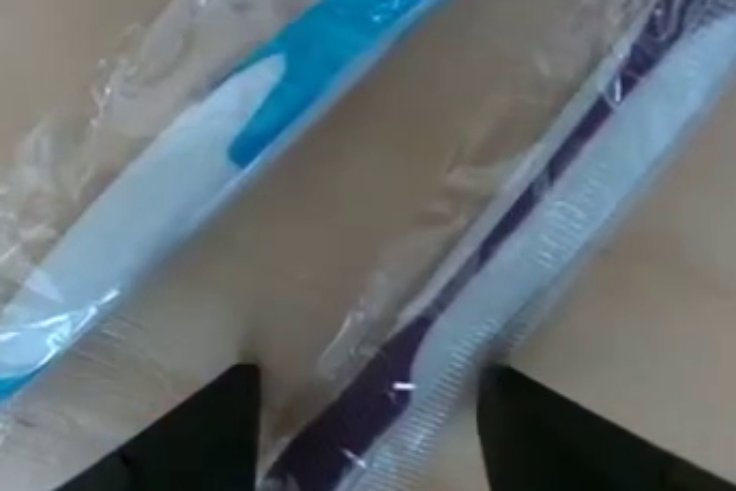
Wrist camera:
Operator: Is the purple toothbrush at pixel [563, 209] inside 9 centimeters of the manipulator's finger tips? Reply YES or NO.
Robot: YES
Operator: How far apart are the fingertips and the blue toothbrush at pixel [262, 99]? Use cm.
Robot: Estimated at 5.2 centimeters.
